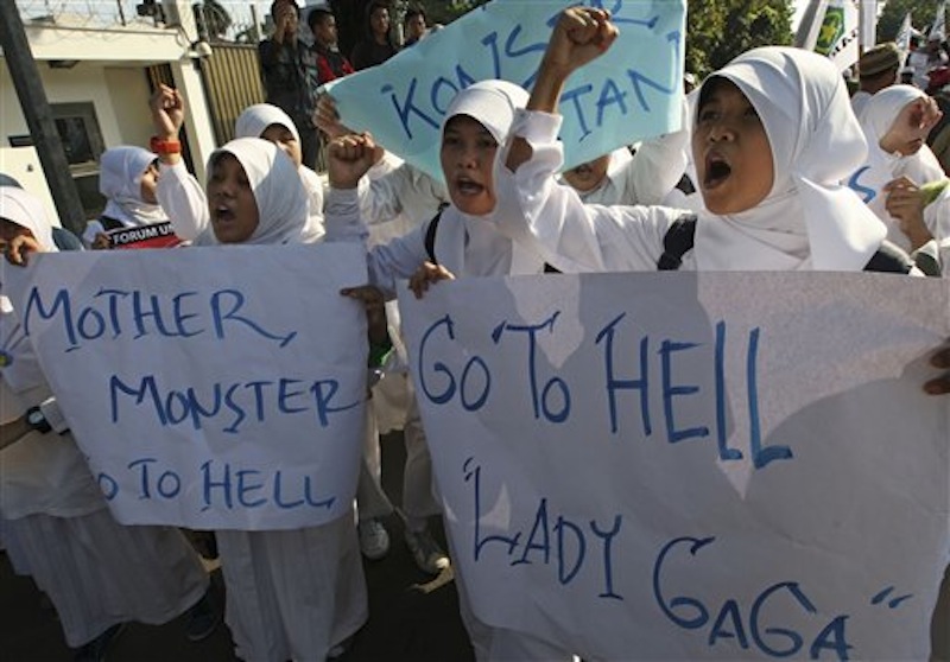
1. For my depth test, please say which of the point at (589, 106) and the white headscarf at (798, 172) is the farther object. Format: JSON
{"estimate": "point at (589, 106)"}
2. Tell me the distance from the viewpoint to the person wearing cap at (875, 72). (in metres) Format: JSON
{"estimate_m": 2.934}
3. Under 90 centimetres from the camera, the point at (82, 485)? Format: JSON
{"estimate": false}
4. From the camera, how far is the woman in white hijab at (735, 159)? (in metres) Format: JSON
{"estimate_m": 1.348}
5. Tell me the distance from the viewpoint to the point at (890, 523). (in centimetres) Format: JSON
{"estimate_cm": 123.7}
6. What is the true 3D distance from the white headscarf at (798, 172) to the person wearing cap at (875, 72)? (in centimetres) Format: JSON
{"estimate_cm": 190.9}
